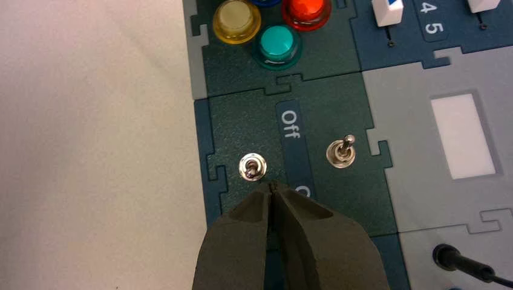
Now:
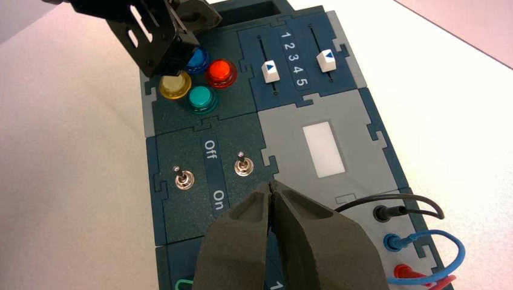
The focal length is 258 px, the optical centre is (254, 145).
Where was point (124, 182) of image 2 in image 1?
[155, 151]
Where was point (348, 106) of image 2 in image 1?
[507, 71]
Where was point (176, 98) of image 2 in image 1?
[238, 43]
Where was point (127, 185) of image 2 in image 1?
[159, 155]
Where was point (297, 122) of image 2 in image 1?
[424, 92]
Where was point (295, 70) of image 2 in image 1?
[424, 9]
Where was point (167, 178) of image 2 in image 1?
[227, 162]
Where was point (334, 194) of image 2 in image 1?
[478, 206]
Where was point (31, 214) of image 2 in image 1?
[46, 181]
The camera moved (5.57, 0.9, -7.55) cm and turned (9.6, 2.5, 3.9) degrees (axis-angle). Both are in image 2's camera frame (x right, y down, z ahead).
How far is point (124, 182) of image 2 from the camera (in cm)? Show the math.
Same point in image 1: (155, 151)
Lens distortion: small
Corrected for the turn = (155, 151) rotated by (-9.6, -2.5, -3.9) degrees = (142, 203)
Shift in y = 203 - 182 = 21 px
Pixels from centre = 203 - 145 = 58 px
Depth = (focal length * move down - pixels from centre * move ahead) / shift = (258 * 0.9 - 58 * (-7.55)) / 21 = (232.2 - (-437.9)) / 21 = 670.1 / 21 = 31.9 cm
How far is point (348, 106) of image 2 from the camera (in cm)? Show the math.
Same point in image 1: (507, 71)
Lens distortion: small
Corrected for the turn = (507, 71) rotated by (-9.6, -2.5, -3.9) degrees = (473, 103)
Shift in x = 473 - 348 = 125 px
Pixels from centre = 473 - 254 = 219 px
Depth = (focal length * move right - pixels from centre * move ahead) / shift = (258 * 5.57 - 219 * (-7.55)) / 125 = (1437.06 - (-1653.45)) / 125 = 3090.51 / 125 = 24.7 cm
